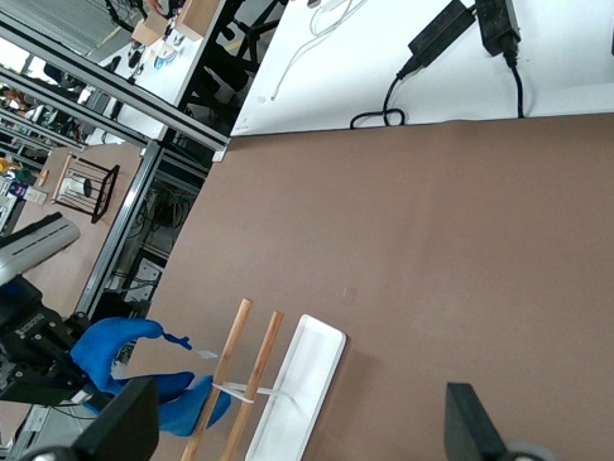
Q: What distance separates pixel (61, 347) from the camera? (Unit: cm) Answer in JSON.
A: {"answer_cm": 47.1}
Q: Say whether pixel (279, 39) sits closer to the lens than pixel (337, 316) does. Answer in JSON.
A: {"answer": false}
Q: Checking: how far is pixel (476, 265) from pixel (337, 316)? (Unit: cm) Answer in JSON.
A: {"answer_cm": 23.7}
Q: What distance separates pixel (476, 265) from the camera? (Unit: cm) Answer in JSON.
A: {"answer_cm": 57.4}
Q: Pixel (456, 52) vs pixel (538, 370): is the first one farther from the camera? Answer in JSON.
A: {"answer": true}
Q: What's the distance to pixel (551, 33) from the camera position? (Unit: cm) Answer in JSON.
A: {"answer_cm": 61.2}
